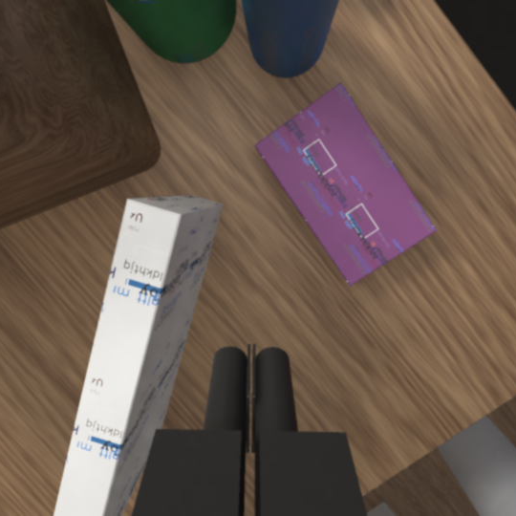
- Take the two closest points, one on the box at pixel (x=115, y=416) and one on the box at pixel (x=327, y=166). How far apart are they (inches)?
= 1.7
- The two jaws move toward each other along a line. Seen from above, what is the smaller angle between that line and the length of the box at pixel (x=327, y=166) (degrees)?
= 54
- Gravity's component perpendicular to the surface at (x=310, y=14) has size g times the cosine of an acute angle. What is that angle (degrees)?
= 90
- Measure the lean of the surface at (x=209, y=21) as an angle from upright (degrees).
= 0
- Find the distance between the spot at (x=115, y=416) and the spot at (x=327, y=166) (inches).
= 7.9
